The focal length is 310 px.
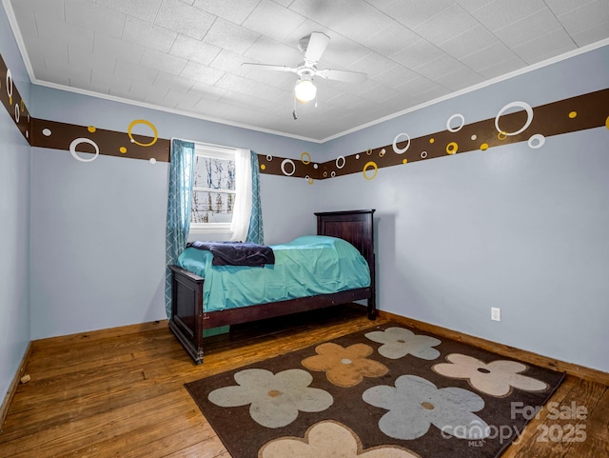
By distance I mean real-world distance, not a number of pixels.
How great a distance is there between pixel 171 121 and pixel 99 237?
1469 millimetres

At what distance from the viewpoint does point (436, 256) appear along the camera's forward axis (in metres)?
3.22

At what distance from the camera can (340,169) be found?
4449 mm

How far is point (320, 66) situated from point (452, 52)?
102 centimetres

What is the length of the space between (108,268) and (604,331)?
4.21 meters

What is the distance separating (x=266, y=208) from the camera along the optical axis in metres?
4.20

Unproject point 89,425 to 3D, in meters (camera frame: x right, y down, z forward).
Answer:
(-1.19, 1.09, 1.70)

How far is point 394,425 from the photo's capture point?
1.69 m

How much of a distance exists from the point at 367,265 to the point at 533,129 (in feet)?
6.70

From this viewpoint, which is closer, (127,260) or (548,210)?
(548,210)

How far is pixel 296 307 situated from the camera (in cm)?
305

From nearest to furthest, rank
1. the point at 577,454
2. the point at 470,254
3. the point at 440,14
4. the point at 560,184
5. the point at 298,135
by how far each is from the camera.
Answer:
the point at 577,454 → the point at 440,14 → the point at 560,184 → the point at 470,254 → the point at 298,135

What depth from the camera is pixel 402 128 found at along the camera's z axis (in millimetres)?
3598

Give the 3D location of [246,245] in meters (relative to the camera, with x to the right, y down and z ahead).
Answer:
(-0.54, 0.15, 2.89)

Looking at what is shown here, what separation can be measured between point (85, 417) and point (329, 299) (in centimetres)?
220

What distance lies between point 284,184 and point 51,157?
258 centimetres

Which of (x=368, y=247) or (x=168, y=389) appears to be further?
(x=368, y=247)

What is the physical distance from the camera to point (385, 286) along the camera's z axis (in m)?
3.76

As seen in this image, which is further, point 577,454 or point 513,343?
point 513,343

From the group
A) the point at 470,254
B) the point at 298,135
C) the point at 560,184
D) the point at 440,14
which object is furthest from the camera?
the point at 298,135

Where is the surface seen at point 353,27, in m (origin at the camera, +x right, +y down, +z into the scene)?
(0.32, -1.32, 2.01)

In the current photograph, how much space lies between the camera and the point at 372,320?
3.65m

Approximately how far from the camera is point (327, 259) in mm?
3348
